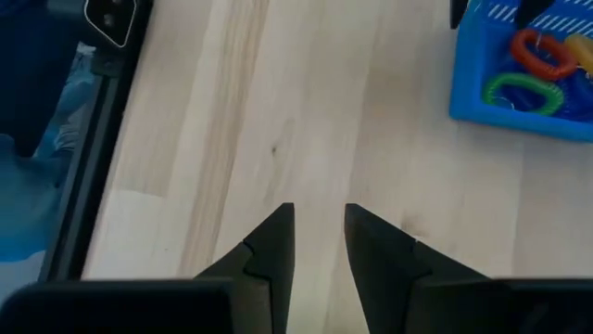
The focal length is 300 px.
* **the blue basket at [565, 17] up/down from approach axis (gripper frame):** 8.3 centimetres up
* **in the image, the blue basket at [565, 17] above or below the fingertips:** above
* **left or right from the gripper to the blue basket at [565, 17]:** right
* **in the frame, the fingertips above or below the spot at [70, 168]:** below
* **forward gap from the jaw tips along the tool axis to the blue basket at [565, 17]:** 17.3 centimetres
